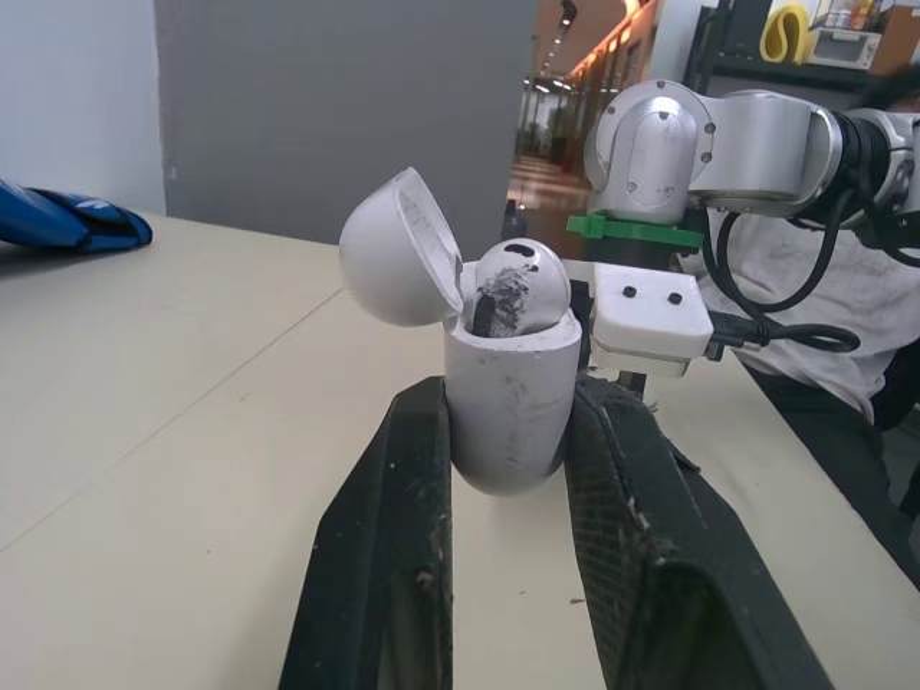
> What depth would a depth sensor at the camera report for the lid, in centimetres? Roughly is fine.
7 cm
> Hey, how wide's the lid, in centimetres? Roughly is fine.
2 cm
